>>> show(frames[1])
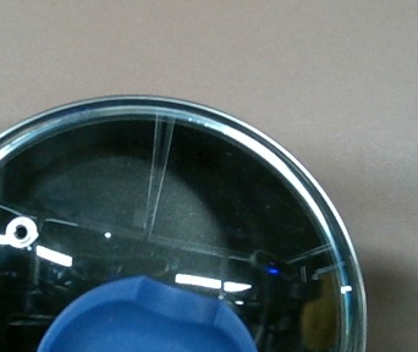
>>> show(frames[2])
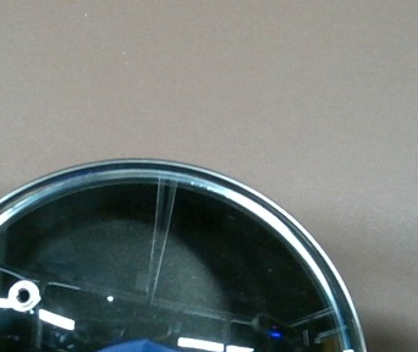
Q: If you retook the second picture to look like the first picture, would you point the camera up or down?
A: down
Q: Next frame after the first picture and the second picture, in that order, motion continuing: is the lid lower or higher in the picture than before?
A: lower
